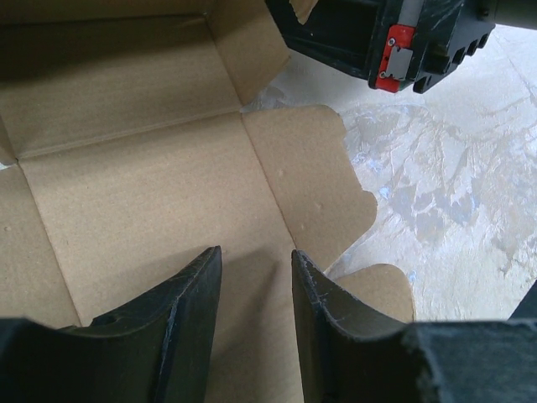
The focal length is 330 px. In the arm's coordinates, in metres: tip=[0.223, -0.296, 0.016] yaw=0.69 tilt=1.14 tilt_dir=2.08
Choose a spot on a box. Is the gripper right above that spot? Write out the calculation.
Box: at (143, 170)
Spot straight below the gripper: (248, 260)
Gap right in the image: about -0.052 m
Gap up in the image: about 0.038 m
Image right, in the arm's axes = (cos(yaw), sin(yaw)) = (cos(0.69), sin(0.69)) = (0.771, 0.637)
Image up, in the arm's axes = (-sin(yaw), cos(yaw)) = (-0.637, 0.771)
Move = gap right * image right + gap up * image up = -0.052 * (0.771, 0.637) + 0.038 * (-0.637, 0.771) = (-0.064, -0.004) m
New position = tip + move = (0.223, -0.296) + (-0.064, -0.004) = (0.159, -0.300) m
Distance to move = sqrt((-0.064)^2 + (-0.004)^2) = 0.064 m
Lined up (within 0.02 m)? 0.064 >= 0.02, so no
